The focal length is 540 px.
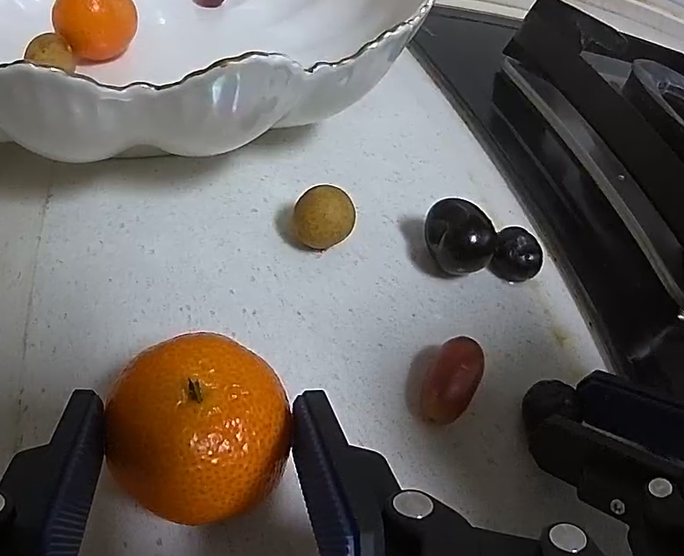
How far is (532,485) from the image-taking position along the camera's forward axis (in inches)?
6.14

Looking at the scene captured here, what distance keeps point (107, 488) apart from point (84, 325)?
0.06 metres

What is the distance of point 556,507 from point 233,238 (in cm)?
14.7

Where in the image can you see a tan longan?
[49,54]

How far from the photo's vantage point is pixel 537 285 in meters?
0.21

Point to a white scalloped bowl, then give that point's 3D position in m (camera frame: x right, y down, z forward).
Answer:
(134, 110), at (-0.059, -0.050, 0.143)

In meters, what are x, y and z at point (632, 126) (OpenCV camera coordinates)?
(0.151, -0.071, 0.235)

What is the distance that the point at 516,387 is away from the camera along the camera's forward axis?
178 mm

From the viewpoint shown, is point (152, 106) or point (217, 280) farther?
point (217, 280)

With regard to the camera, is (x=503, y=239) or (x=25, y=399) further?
(x=503, y=239)

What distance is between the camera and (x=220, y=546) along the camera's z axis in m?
0.12

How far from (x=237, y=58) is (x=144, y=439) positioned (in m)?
0.10

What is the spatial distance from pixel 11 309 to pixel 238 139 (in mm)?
99

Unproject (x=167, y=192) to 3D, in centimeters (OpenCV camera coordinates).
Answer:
(-6.7, -3.4, 20.0)

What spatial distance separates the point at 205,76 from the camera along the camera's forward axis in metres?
0.14

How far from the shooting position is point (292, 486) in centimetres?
14.0

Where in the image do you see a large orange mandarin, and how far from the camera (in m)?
(196, 440), 0.106 m

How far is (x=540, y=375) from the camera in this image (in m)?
0.18

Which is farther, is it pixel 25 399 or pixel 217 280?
pixel 217 280

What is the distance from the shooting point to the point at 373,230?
21.1 centimetres
